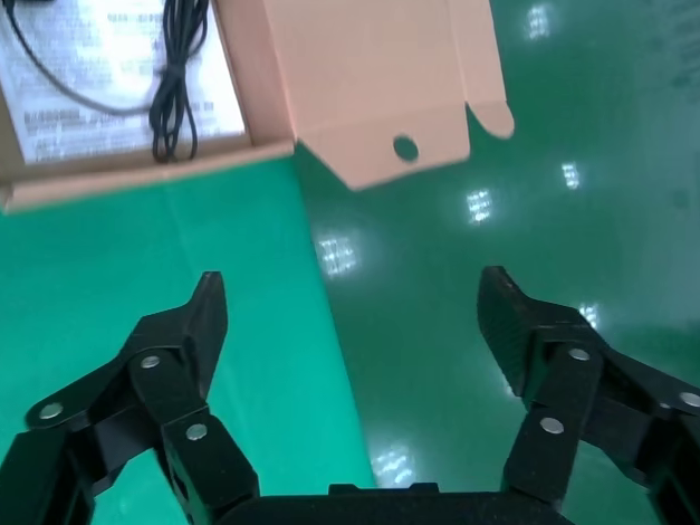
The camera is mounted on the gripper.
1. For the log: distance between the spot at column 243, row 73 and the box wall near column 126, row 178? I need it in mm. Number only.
129
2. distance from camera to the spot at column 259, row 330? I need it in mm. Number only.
363
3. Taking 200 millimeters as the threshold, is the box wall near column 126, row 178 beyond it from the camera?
yep
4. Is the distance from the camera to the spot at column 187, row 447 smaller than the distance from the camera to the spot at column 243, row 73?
yep
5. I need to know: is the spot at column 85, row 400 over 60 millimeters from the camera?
yep
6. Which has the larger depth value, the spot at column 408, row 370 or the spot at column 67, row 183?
spot at column 408, row 370
